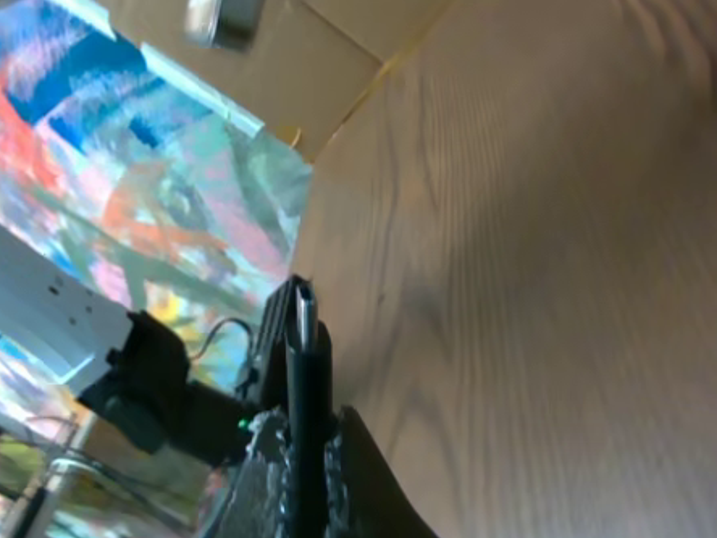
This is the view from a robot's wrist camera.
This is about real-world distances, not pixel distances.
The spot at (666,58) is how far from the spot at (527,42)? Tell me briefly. About 180 millimeters, straight-line.
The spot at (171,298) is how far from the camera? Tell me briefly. Depth: 1239 millimeters.
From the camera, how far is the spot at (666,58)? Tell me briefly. 320 millimeters, roughly.
